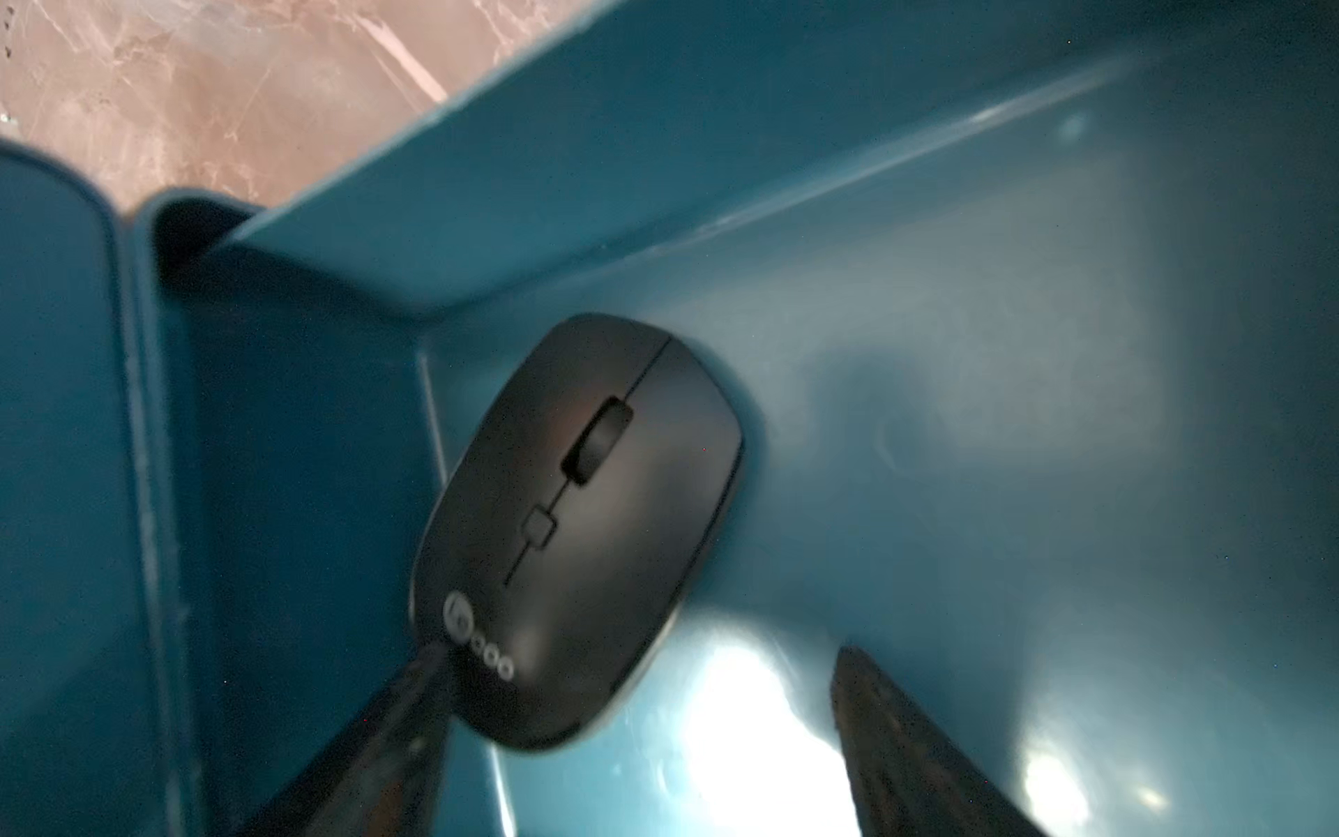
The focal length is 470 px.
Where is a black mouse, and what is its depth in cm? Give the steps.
Location: (569, 536)
Opposite edges: (465, 720), (676, 339)
Apparent size = √((676 - 465)² + (720 - 339)²) = 436 px
Physical size ≈ 8.9 cm
Depth = focal length × physical size / apparent size = 470 × 8.9 / 436 = 9.6 cm
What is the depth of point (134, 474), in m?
0.076
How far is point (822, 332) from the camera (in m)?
0.100
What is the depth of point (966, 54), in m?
0.078
